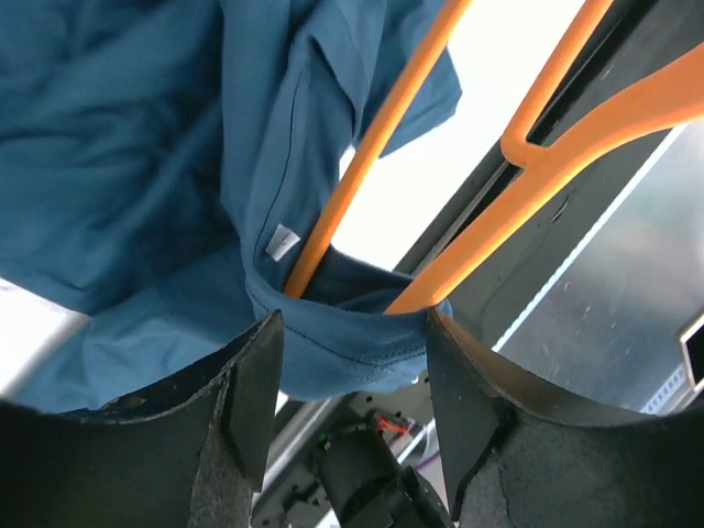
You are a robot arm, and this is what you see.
What's the camera depth reading for the point at (572, 78)?
Answer:
34.5cm
Which lies at the greater depth: the cloth near (352, 348) or the point at (551, 187)?
Answer:
The cloth near (352, 348)
Camera-wise, the point at (459, 57) or the point at (267, 435), which is closer?
Answer:
The point at (267, 435)
What is the distance between the cloth near (352, 348) and the point at (551, 187), measured point to point?
Answer:
8.3cm
Depth reading at the point at (565, 242)?
Answer:
40.2cm
Camera-to-point at (630, 70) range?
Answer:
35.8cm
What distance separates the point at (572, 78) from the point at (459, 57)?
Answer:
11.8cm
What depth would a depth sensor at the camera report for the point at (613, 266)?
Answer:
44.8cm
